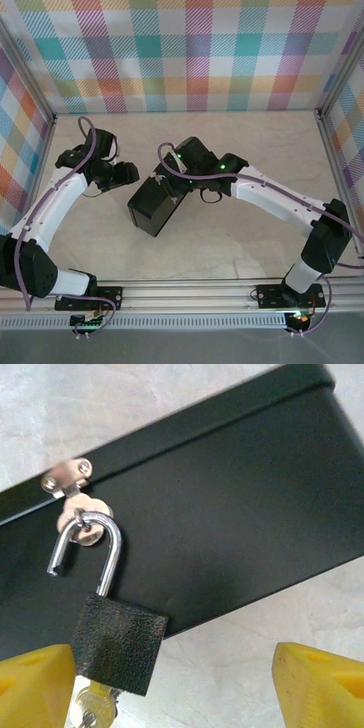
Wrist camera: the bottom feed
Operator: Gripper-frame vertical error to the key located at [96, 709]?
Robot: Down by 2.9 cm
Operator: Left or right: where is the padlock located at [119, 641] relative to the jaws?
Robot: Left
Operator: Say the depth of the key located at [96, 709].
Robot: 10.9 cm
Operator: Exercise: find the lateral displacement from the fingertips to the small metal hasp located at [67, 481].
Robot: Left by 4.5 cm
